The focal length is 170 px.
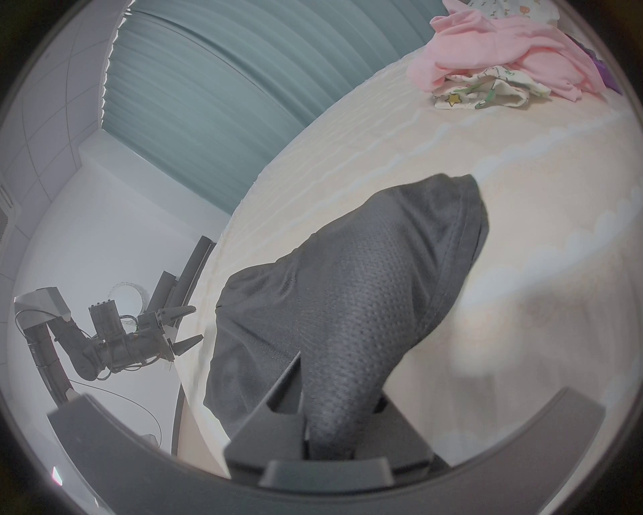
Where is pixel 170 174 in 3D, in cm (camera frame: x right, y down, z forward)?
(-200.6, -111.9, 172.2)

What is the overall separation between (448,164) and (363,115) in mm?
323

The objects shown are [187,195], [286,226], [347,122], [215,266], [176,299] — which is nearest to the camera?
[286,226]

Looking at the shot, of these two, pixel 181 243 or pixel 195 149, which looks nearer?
pixel 195 149

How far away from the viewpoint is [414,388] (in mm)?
68

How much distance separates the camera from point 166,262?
6.080ft

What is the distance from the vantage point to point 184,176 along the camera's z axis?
1.758 m

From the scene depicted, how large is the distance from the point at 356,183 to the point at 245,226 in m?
0.468

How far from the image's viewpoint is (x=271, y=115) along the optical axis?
1178mm

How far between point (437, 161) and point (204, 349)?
0.478m

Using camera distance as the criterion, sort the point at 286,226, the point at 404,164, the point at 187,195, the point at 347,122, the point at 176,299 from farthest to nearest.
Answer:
the point at 187,195 → the point at 176,299 → the point at 347,122 → the point at 286,226 → the point at 404,164

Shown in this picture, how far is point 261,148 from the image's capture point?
4.766 ft

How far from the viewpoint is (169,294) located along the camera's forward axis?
5.308 ft

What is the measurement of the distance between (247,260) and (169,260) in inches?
95.74

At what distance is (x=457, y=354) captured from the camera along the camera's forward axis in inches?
2.45

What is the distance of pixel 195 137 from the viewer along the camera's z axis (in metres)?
1.334

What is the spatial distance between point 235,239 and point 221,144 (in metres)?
1.561

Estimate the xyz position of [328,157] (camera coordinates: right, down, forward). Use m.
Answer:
(0.015, -0.198, 0.314)

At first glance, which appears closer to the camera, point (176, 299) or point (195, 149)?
point (195, 149)

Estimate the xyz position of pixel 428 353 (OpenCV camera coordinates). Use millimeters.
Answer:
(54, 48, 73)

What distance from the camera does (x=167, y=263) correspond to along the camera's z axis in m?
1.860

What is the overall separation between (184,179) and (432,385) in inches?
109.30
